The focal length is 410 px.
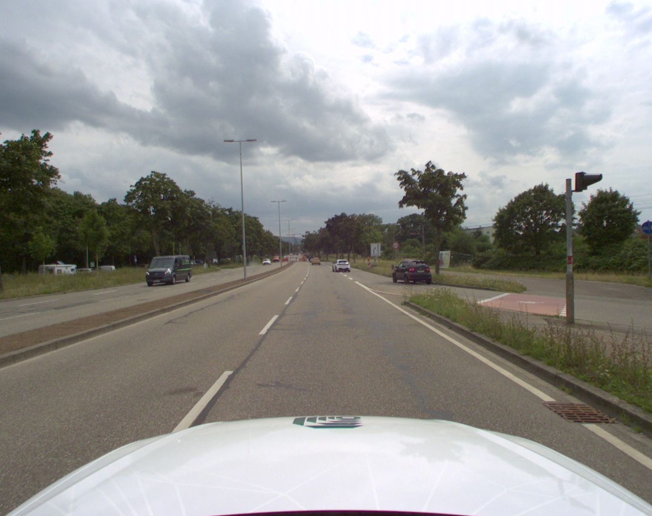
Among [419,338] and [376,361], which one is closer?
[376,361]

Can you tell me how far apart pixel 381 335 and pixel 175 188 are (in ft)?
145

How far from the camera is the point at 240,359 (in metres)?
6.47

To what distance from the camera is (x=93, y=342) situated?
7.92 metres

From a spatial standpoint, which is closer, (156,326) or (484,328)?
(484,328)

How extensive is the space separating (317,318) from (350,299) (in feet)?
17.2

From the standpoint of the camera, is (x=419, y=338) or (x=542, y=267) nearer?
(x=419, y=338)

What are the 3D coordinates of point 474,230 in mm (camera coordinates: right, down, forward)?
(23540, -4316, 66065)

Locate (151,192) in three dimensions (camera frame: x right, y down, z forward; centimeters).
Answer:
(-2108, -784, 4959)

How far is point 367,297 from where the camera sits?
53.8 feet

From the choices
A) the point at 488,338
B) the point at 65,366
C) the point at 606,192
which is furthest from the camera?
the point at 606,192

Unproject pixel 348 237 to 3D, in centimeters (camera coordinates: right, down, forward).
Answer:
(422, -385, 7850)

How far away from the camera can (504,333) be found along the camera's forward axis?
645cm

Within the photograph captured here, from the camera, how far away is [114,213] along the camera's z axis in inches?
2975

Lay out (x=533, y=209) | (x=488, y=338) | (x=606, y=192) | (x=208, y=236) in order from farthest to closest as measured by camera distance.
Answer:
(x=208, y=236) → (x=533, y=209) → (x=606, y=192) → (x=488, y=338)

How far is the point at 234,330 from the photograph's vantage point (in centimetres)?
897

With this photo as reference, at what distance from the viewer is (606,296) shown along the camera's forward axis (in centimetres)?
1683

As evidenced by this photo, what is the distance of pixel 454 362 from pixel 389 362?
952mm

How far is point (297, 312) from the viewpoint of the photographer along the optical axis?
12.1 metres

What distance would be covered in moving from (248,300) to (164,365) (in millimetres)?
9913

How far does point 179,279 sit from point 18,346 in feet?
85.9

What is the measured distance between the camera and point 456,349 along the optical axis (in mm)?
7030

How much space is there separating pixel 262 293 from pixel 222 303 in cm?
437
